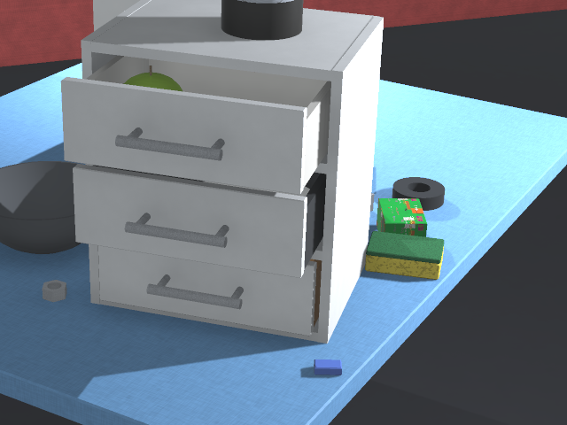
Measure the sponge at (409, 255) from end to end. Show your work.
Actual size ~ 9.0 cm
Opposite edges: (367, 250), (442, 259)
Apparent size = sqrt((442 - 367)**2 + (259 - 250)**2) = 76 px
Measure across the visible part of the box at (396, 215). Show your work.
Actual size ~ 6.2 cm
Opposite edges: (377, 213), (425, 218)
Apparent size = sqrt((425 - 377)**2 + (218 - 213)**2) = 48 px
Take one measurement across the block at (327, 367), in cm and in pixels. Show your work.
Actual size ~ 2.9 cm
Opposite edges: (314, 367), (341, 367)
Apparent size = 341 - 314 = 27 px
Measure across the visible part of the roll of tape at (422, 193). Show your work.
Actual size ~ 7.0 cm
Opposite edges: (392, 188), (443, 197)
Apparent size = sqrt((443 - 392)**2 + (197 - 188)**2) = 52 px
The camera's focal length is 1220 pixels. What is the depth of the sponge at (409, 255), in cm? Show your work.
Depth = focal length * actual size / apparent size = 1220 * 9.0 / 76 = 144.5 cm
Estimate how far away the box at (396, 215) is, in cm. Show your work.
Depth = focal length * actual size / apparent size = 1220 * 6.2 / 48 = 157.6 cm
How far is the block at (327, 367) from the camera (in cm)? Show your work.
Depth = focal length * actual size / apparent size = 1220 * 2.9 / 27 = 131.0 cm
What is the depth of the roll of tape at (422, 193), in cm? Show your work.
Depth = focal length * actual size / apparent size = 1220 * 7.0 / 52 = 164.2 cm
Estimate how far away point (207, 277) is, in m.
1.32
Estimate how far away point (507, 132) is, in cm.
193.1
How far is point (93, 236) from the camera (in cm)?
127.5
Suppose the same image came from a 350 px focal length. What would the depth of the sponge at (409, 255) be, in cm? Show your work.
Depth = focal length * actual size / apparent size = 350 * 9.0 / 76 = 41.4 cm
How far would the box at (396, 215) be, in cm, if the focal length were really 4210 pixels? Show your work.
Depth = focal length * actual size / apparent size = 4210 * 6.2 / 48 = 543.8 cm
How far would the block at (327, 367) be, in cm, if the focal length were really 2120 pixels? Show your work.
Depth = focal length * actual size / apparent size = 2120 * 2.9 / 27 = 227.7 cm
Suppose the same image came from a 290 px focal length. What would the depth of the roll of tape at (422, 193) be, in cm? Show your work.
Depth = focal length * actual size / apparent size = 290 * 7.0 / 52 = 39.0 cm
